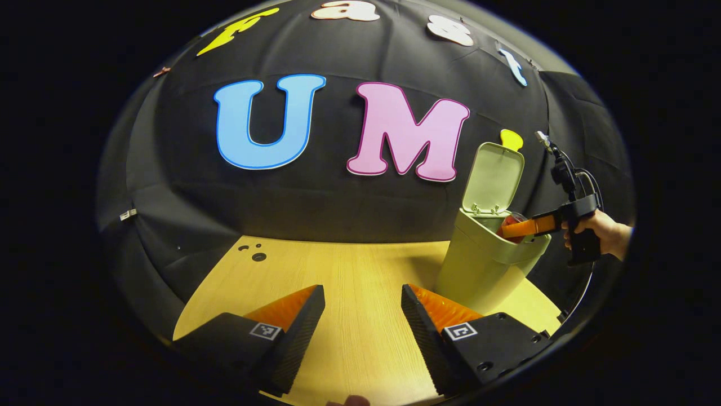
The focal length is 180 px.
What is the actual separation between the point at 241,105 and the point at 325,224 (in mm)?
486

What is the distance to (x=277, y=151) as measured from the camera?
41.4 cm

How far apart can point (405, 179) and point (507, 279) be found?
41.4cm

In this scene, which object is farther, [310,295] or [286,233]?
[286,233]

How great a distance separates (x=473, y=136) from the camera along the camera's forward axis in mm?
477

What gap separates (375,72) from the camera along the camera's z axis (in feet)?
1.133

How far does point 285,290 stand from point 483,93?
957 millimetres

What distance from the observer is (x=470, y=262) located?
0.318 m

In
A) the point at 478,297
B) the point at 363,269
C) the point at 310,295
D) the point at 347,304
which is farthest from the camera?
the point at 363,269

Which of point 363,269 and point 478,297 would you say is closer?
point 478,297

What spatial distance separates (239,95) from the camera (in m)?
0.304

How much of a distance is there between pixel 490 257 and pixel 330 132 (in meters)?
0.480

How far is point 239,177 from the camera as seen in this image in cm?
43.5

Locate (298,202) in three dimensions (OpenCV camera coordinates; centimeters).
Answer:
(-18.7, -2.2, 51.2)

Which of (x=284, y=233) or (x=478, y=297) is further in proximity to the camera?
(x=284, y=233)

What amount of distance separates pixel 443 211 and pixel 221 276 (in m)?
0.794

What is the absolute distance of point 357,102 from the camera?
0.388 m

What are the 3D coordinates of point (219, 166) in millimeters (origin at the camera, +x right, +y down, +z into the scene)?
(-423, -143, 403)

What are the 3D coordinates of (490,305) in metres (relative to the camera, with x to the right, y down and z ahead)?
(0.327, 0.280, 0.306)

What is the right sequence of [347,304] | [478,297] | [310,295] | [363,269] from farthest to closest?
[363,269] → [347,304] → [478,297] → [310,295]

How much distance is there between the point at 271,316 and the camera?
0.276 ft

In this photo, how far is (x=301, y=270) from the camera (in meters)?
0.510

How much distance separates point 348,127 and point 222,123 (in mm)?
363
